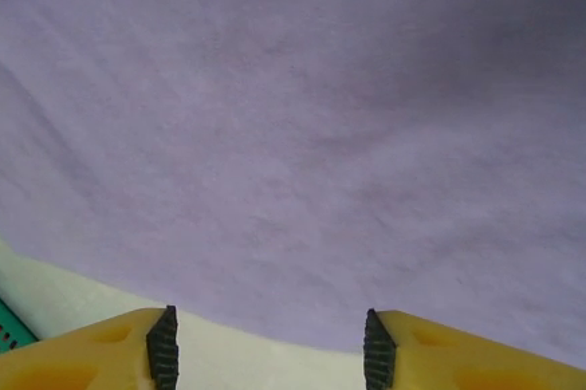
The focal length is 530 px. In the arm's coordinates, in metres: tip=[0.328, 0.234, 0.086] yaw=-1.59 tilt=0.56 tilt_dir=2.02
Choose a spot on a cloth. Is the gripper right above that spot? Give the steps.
Cloth: pixel (322, 51)
Going straight down, the gripper lands at: (396, 131)
Error right in the image ≈ -0.024 m
Error up in the image ≈ 0.016 m
Image right, in the arm's axes = (cos(yaw), sin(yaw)) = (cos(-1.59), sin(-1.59)) = (-0.019, -1.000)
Image up, in the arm's axes = (-sin(yaw), cos(yaw)) = (1.000, -0.019)
Move = error right × image right + error up × image up = -0.024 × (-0.019, -1.000) + 0.016 × (1.000, -0.019) = (0.016, 0.024) m
New position = tip + move = (0.328, 0.234) + (0.016, 0.024) = (0.344, 0.258) m
Length of the move = √(0.016² + 0.024²) = 0.029 m
Lined up (within 0.02 m)? 0.029 ≥ 0.02, so no
